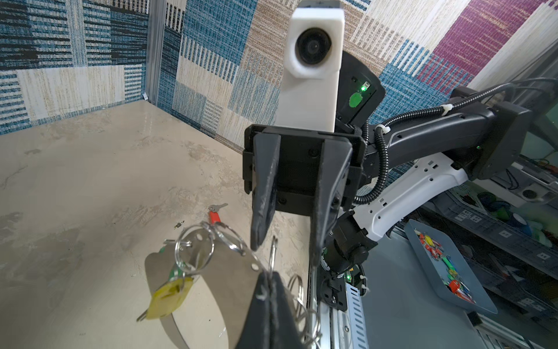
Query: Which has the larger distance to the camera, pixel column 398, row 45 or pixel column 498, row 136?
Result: pixel column 398, row 45
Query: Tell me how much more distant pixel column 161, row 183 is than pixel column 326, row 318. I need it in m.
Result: 0.075
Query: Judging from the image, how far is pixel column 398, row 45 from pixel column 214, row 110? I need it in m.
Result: 0.606
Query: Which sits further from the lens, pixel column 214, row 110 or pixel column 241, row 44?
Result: pixel column 214, row 110
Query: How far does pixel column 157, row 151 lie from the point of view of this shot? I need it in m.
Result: 0.556
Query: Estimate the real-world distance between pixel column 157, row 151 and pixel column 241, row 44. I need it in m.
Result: 0.399
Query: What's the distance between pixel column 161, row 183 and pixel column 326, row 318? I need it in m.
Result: 0.462
